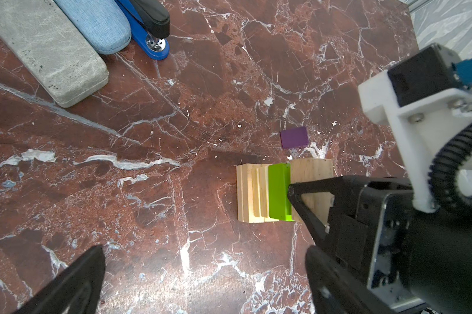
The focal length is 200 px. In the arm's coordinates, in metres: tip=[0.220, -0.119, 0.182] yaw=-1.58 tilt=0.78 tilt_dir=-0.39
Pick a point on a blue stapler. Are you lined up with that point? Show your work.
Blue stapler: at (147, 16)
Going straight down, the gripper lands at: (156, 222)
Offset right in the picture ≈ -0.032 m
Offset up in the picture ≈ 0.229 m
Picture right, in the arm's axes = (cos(yaw), sin(yaw)) = (cos(-1.58), sin(-1.58)) = (-0.009, -1.000)
Picture up, in the arm's axes = (-sin(yaw), cos(yaw)) = (1.000, -0.009)
Move = offset right × picture right + offset up × picture up = -0.032 × (-0.009, -1.000) + 0.229 × (1.000, -0.009) = (0.229, 0.030) m
Goal = tip + move = (0.220, -0.119) + (0.229, 0.030) = (0.449, -0.089) m
Distance to move = √(0.229² + 0.030²) = 0.231 m
Lined up (within 0.02 m)? 0.231 ≥ 0.02, so no
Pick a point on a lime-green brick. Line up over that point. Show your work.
Lime-green brick: at (279, 171)
Going straight down, the gripper lands at: (156, 222)
Offset right in the picture ≈ 0.128 m
Offset up in the picture ≈ 0.056 m
Picture right, in the arm's axes = (cos(yaw), sin(yaw)) = (cos(-1.58), sin(-1.58)) = (-0.009, -1.000)
Picture up, in the arm's axes = (-sin(yaw), cos(yaw)) = (1.000, -0.009)
Move = offset right × picture right + offset up × picture up = 0.128 × (-0.009, -1.000) + 0.056 × (1.000, -0.009) = (0.055, -0.129) m
Goal = tip + move = (0.220, -0.119) + (0.055, -0.129) = (0.275, -0.248) m
Distance to move = √(0.055² + (-0.129)²) = 0.140 m
Already lined up (within 0.02 m)? 0.140 ≥ 0.02, so no
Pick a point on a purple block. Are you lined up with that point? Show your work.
Purple block: at (293, 136)
Going straight down, the gripper lands at: (156, 222)
Offset right in the picture ≈ 0.226 m
Offset up in the picture ≈ 0.125 m
Picture right, in the arm's axes = (cos(yaw), sin(yaw)) = (cos(-1.58), sin(-1.58)) = (-0.009, -1.000)
Picture up, in the arm's axes = (-sin(yaw), cos(yaw)) = (1.000, -0.009)
Move = offset right × picture right + offset up × picture up = 0.226 × (-0.009, -1.000) + 0.125 × (1.000, -0.009) = (0.123, -0.227) m
Goal = tip + move = (0.220, -0.119) + (0.123, -0.227) = (0.343, -0.346) m
Distance to move = √(0.123² + (-0.227)²) = 0.258 m
Lined up (within 0.02 m)? 0.258 ≥ 0.02, so no
